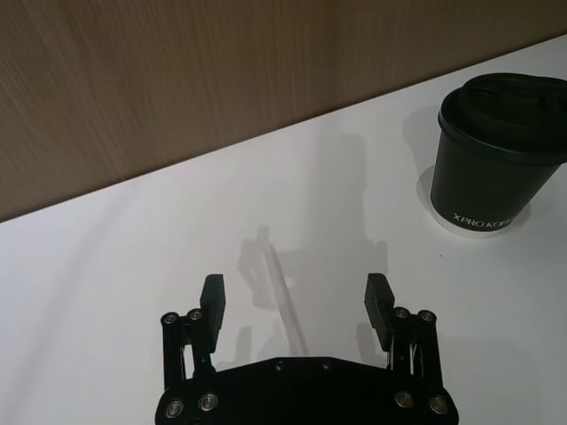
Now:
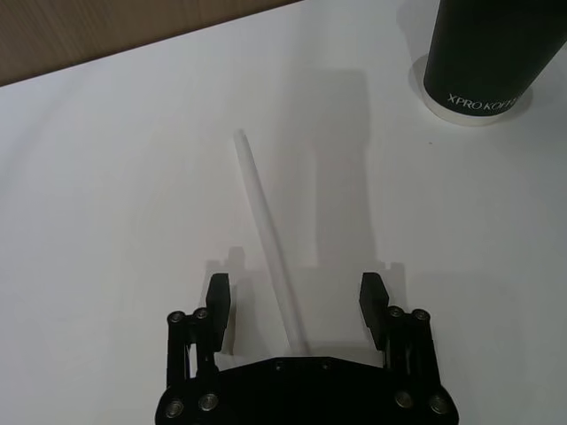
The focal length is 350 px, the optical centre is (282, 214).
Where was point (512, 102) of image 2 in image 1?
[510, 220]
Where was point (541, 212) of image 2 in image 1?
[549, 325]
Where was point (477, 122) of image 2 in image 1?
[481, 235]
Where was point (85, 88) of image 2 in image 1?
[132, 202]
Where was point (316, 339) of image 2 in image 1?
out of view
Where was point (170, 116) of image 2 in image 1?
[207, 230]
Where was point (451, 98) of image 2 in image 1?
[456, 217]
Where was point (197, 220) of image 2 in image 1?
[234, 334]
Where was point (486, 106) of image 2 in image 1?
[488, 224]
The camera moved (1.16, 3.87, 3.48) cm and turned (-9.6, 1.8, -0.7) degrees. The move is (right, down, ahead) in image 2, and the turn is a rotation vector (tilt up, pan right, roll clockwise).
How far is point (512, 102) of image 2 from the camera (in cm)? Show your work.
Same point in image 1: (510, 220)
Lens distortion: small
With the camera's turn undone = (510, 220) rotated by (9.6, -1.8, 0.7) degrees = (497, 164)
Shift in y = 164 - 102 = 62 px
Pixels from centre = 164 - 214 = -50 px
Depth = (focal length × move down - pixels from centre × move ahead) / shift = (350 × 3.87 - (-50) × 3.48) / 62 = (1354.5 - (-174)) / 62 = 1528.5 / 62 = 24.7 cm
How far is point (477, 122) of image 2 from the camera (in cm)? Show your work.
Same point in image 1: (481, 235)
Lens distortion: small
With the camera's turn undone = (481, 235) rotated by (9.6, -1.8, 0.7) degrees = (467, 179)
Shift in y = 179 - 122 = 57 px
Pixels from centre = 179 - 214 = -35 px
Depth = (focal length × move down - pixels from centre × move ahead) / shift = (350 × 3.87 - (-35) × 3.48) / 57 = (1354.5 - (-121.8)) / 57 = 1476.3 / 57 = 25.9 cm
